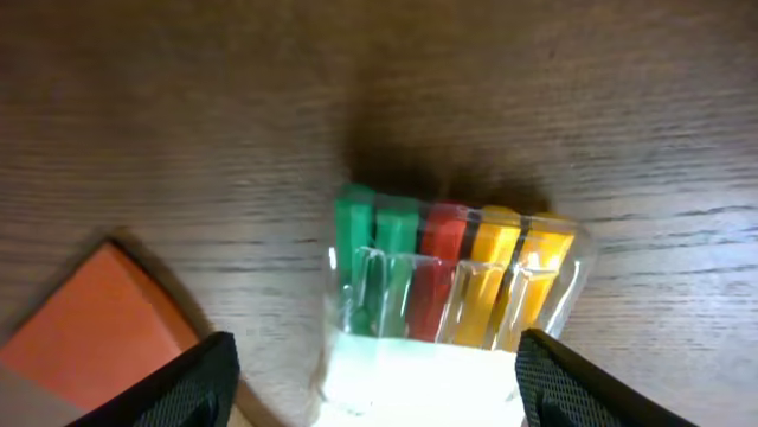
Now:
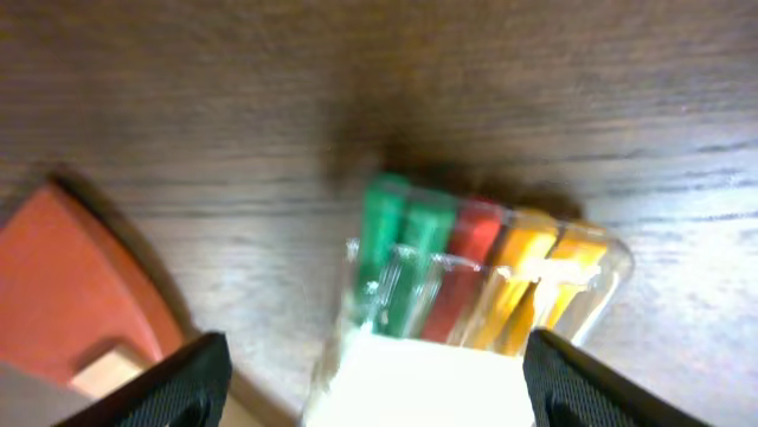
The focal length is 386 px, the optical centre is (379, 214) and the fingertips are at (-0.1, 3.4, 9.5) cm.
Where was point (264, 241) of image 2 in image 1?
[289, 293]
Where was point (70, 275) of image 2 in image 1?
[120, 323]
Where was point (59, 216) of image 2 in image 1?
[114, 272]
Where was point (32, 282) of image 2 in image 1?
[86, 328]
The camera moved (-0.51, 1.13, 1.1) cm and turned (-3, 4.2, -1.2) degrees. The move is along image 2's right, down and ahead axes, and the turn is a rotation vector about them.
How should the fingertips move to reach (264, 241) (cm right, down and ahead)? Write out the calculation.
In image 1: (289, 293)
Lens distortion: small
Without the rotation = (289, 293) rotated by (3, -4.2, 1.2) degrees = (258, 271)
Disparity in y = 271 − 241 = 30 px
Pixels from centre = 271 − 214 = 57 px
Depth = (focal length × move down − pixels from centre × move ahead) ÷ disparity = (386 × 1.13 − 57 × 1.1) ÷ 30 = (436.18 − 62.7) ÷ 30 = 373.48 ÷ 30 = 12.4 cm
Right of the camera = (x − centre x) × depth ÷ focal length = (264 − 379) × 12.4 ÷ 386 = -3.7 cm
Down from the camera = (y − centre y) × depth ÷ focal length = (241 − 214) × 12.4 ÷ 386 = 0.9 cm
From the fingertips = (right, down, depth) − fingertips = (-3.7, 0.9, 12.4) − (-0.1, 3.4, 9.5) = (-3.6, -2.5, 2.9) cm
Is that point where the fingertips would close? no
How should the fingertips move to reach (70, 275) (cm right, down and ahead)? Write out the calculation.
In image 1: (120, 323)
Lens distortion: small
Without the rotation = (120, 323) rotated by (3, -4.2, 1.2) degrees = (79, 301)
Disparity in y = 301 − 275 = 26 px
Pixels from centre = 301 − 214 = 87 px
Depth = (focal length × move down − pixels from centre × move ahead) ÷ disparity = (386 × 1.13 − 87 × 1.1) ÷ 26 = (436.18 − 95.7) ÷ 26 = 340.48 ÷ 26 = 13.1 cm
Right of the camera ≈ -10.7 cm
Down from the camera ≈ 2.1 cm
From the fingertips = (right, down, depth) − fingertips = (-10.7, 2.1, 13.1) − (-0.1, 3.4, 9.5) = (-10.6, -1.3, 3.6) cm
Is that point where the fingertips would close? no
